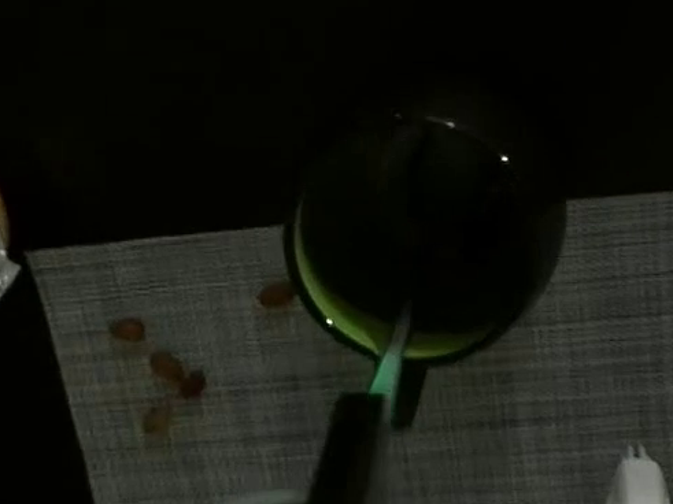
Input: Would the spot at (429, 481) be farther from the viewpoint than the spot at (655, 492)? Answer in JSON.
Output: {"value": true}
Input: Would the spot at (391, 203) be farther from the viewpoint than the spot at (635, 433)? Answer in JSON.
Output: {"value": false}
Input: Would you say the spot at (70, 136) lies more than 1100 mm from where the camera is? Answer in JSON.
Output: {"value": false}
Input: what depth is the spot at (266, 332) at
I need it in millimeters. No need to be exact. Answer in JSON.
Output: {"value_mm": 483}
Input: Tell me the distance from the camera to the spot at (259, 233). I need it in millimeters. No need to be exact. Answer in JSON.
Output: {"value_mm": 470}
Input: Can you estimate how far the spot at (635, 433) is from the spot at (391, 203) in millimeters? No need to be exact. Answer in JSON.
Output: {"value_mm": 187}
